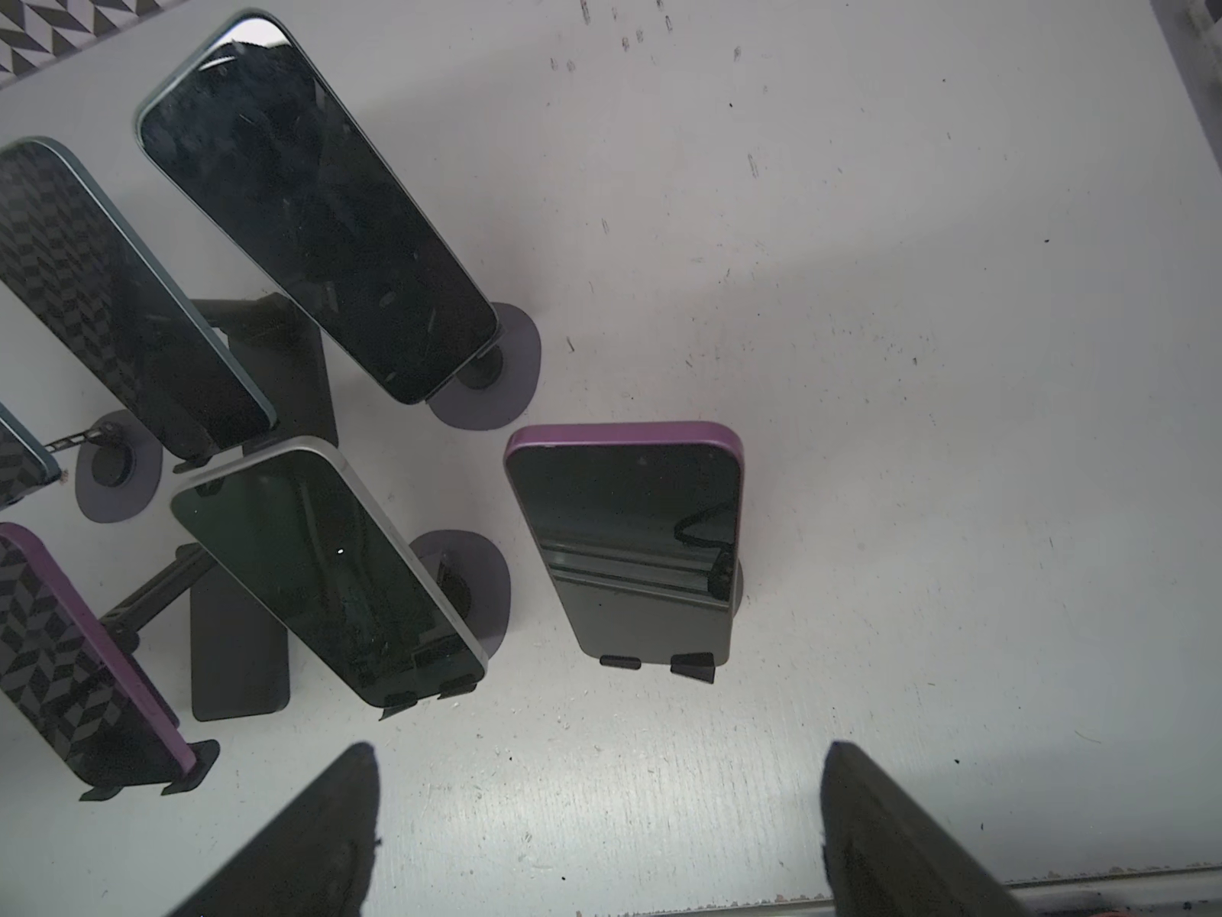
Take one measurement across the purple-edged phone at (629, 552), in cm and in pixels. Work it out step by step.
Real size: about 6.7 cm
Opposite edges: (540, 552), (738, 552)
Size in pixels = 738 - 540 = 198 px
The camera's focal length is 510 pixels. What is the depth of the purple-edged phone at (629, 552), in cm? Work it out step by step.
Depth = focal length * real size / size in pixels = 510 * 6.7 / 198 = 17.3 cm
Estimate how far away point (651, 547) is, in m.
0.17
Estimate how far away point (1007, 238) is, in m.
0.28
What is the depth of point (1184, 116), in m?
0.27
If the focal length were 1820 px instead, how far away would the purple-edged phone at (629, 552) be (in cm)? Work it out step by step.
Depth = focal length * real size / size in pixels = 1820 * 6.7 / 198 = 61.6 cm
